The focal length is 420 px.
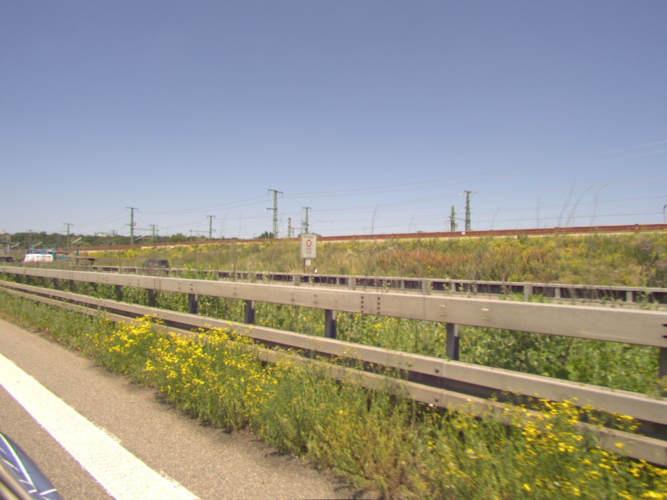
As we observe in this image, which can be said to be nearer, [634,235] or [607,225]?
[634,235]

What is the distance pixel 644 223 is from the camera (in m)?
27.2

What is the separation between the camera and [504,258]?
26.2 m

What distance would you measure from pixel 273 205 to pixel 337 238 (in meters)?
29.1

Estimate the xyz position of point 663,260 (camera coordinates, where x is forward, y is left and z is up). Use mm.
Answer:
(20978, -16993, -506)

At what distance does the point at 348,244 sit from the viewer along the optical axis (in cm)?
4274

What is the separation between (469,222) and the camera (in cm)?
7899

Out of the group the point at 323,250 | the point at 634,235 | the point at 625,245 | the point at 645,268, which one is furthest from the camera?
the point at 323,250

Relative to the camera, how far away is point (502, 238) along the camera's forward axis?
32.9 metres

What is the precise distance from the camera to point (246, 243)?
57642mm

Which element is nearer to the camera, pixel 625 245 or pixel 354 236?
pixel 625 245

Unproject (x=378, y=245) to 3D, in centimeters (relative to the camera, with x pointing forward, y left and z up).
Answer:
(3928, -429, 43)

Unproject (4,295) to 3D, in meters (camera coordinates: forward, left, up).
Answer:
(12.37, 9.55, -1.28)

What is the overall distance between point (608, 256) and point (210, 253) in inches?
1846

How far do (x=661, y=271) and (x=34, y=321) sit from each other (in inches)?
963

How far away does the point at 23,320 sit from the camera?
363 inches

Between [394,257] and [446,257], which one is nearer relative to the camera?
[446,257]

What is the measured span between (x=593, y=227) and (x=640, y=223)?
9.08 ft

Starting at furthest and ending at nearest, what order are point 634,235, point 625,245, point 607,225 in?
1. point 607,225
2. point 634,235
3. point 625,245

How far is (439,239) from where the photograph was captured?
1474 inches

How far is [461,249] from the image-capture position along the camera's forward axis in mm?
32651

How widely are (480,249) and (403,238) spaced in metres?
8.33

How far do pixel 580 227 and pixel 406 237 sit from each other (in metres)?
14.7
